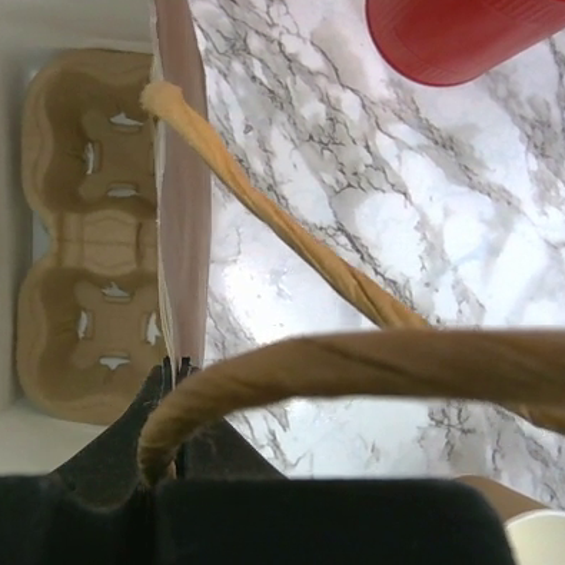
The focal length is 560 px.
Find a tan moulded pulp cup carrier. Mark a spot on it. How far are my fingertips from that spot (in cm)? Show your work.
Where the fingertips would meet: at (179, 379), depth ≈ 14.9 cm
Tan moulded pulp cup carrier: at (92, 231), depth ≈ 32.6 cm
Forward = object depth − fingertip depth = 32.6 − 14.9 = 17.7 cm
Right of the fingertips ≈ -5.8 cm
Down from the fingertips ≈ -6.2 cm
Distance = √(forward² + right² + down²) = √(17.7² + (-5.8)² + (-6.2)²) = 19.6 cm
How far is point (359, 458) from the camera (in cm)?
40.3
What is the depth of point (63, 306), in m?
0.331
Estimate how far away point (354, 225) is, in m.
0.388
